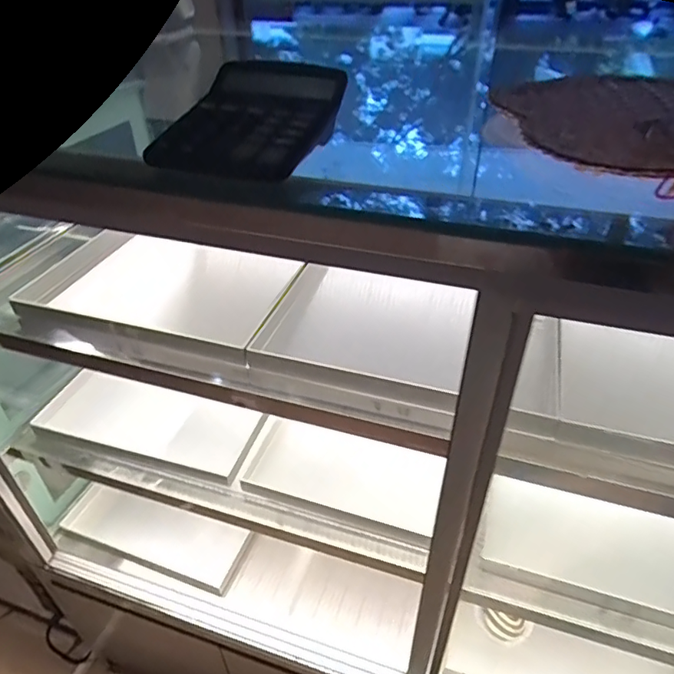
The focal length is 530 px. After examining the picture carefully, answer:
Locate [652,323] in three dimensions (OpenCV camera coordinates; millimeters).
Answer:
(188, -8, 314)

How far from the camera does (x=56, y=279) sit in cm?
66.1

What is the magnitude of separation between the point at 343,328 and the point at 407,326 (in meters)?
0.12

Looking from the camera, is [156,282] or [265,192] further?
[156,282]

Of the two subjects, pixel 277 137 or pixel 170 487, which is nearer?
pixel 277 137

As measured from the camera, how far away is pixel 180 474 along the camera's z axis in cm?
79.5

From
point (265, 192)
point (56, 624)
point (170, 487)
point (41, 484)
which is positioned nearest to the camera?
point (265, 192)

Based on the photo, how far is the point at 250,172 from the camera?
0.37m

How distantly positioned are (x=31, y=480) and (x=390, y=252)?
3.165 feet

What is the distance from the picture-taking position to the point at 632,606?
2.091ft

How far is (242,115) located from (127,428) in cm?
83.6

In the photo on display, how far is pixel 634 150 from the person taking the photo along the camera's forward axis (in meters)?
0.39

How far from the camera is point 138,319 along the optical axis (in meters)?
1.41

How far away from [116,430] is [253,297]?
1.470 ft

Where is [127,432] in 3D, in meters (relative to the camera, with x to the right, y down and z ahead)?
(-0.428, 0.195, 1.075)

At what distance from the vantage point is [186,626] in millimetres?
936

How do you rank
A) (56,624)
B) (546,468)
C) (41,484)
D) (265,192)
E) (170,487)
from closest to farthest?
(265,192) → (546,468) → (170,487) → (41,484) → (56,624)

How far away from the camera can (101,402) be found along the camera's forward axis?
1.08m

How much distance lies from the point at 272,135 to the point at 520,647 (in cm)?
89.7

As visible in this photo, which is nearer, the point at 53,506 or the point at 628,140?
the point at 628,140

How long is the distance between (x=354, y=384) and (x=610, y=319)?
0.960 feet

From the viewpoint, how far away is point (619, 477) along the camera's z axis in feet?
1.68

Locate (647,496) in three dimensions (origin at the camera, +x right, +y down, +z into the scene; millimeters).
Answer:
(276, 142, 468)
